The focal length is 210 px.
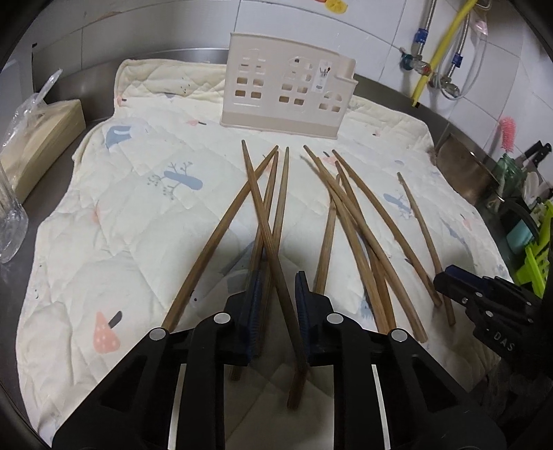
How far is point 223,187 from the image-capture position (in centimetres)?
19.7

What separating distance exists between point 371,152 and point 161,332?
376mm

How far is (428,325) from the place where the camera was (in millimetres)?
137

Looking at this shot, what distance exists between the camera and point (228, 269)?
0.472 ft

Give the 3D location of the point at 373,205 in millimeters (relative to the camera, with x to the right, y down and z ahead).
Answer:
(109, -21, 227)

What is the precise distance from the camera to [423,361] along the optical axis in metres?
0.05

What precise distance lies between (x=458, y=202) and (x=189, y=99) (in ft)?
1.78

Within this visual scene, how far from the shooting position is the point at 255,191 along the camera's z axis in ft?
0.65

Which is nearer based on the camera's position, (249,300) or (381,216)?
(249,300)

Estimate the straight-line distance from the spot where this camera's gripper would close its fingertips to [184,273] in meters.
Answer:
0.06

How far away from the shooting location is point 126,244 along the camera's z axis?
0.13 metres

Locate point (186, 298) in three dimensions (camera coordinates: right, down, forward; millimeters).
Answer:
(-60, 48, 122)

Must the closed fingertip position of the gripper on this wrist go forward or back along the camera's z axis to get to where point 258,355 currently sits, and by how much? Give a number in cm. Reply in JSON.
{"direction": "back", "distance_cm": 2.1}

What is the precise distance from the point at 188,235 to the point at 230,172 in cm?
8.8

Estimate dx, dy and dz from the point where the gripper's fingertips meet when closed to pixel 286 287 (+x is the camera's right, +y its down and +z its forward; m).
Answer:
(0.006, 0.010, 0.013)

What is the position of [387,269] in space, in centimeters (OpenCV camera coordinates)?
(9.3, 3.9, 16.3)

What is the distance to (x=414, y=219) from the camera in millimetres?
231

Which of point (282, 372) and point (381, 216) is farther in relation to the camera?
point (381, 216)

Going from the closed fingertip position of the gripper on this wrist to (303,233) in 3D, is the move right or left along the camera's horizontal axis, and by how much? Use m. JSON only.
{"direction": "right", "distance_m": 0.021}

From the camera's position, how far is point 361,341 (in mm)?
62

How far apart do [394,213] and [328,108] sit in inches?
7.14

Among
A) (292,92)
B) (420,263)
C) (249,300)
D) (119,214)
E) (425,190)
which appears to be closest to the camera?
(249,300)

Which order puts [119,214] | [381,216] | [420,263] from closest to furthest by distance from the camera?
1. [119,214]
2. [420,263]
3. [381,216]

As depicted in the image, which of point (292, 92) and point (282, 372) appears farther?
point (292, 92)

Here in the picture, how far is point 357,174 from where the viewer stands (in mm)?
266
